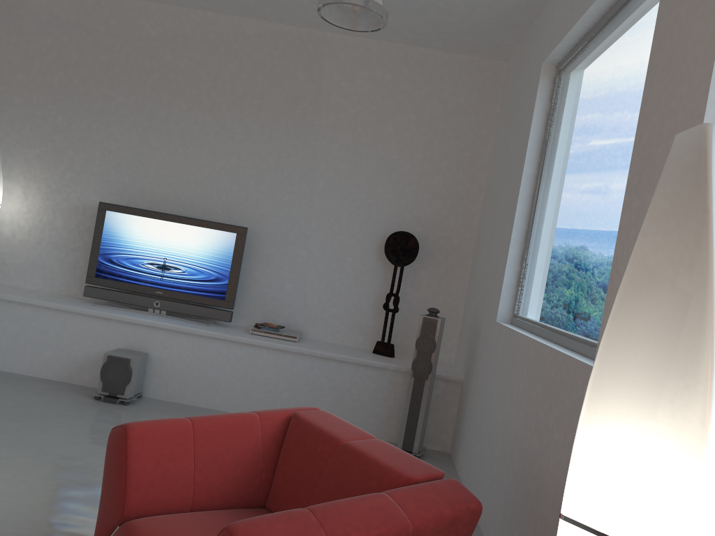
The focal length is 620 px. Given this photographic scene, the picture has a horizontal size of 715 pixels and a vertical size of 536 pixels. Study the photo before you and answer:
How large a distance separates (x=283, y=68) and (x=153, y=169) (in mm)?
1548

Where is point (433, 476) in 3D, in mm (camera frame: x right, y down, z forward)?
(274, 748, 2222)

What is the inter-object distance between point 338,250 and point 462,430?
200 centimetres

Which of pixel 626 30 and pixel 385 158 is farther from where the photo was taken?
pixel 385 158

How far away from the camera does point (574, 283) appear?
318cm

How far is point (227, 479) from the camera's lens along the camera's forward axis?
250 cm

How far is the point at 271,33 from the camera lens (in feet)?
19.0

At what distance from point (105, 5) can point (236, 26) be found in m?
1.25

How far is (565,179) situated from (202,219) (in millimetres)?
3434

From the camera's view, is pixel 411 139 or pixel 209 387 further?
pixel 411 139

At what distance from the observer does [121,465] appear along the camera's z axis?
7.51 ft

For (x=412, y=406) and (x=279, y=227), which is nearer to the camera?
(x=412, y=406)

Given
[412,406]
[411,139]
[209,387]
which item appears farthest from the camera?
[411,139]

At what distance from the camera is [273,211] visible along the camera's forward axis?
5.79 meters

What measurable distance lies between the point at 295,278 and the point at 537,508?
3.48m

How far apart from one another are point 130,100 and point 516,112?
11.6 ft

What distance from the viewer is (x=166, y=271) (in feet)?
18.3

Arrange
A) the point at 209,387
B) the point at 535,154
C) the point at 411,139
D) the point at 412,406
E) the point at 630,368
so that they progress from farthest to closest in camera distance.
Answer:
the point at 411,139 → the point at 209,387 → the point at 412,406 → the point at 535,154 → the point at 630,368

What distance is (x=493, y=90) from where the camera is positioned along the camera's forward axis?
574 centimetres

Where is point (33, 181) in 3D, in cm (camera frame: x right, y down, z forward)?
(-306, -82, 585)

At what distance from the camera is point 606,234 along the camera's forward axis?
2852 mm

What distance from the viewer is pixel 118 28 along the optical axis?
19.1ft

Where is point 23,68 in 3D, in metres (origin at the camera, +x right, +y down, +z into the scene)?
(-3.15, -1.88, 5.84)
